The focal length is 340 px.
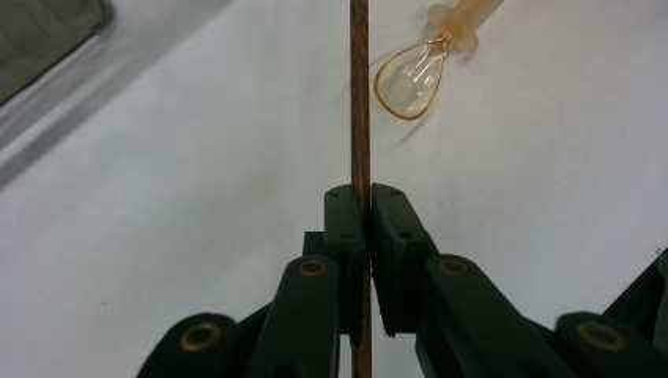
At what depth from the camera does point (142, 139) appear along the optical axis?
0.146m

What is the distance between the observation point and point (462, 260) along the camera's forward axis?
7.2cm

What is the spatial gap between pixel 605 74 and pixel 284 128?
15.6 cm

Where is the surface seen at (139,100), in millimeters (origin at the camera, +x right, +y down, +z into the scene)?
(-84, -39, 147)

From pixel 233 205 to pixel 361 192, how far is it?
72 millimetres

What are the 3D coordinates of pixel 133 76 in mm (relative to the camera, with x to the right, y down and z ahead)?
(-87, -49, 148)

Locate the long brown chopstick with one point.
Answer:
(359, 95)

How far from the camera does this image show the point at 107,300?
0.141m

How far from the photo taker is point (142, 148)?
0.479ft

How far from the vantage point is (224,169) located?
0.485 ft

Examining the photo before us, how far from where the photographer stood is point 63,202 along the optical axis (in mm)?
142

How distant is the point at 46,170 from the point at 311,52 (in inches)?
4.88

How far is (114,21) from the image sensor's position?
14.8 centimetres

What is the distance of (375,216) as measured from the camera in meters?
0.091

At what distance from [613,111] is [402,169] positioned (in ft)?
0.352
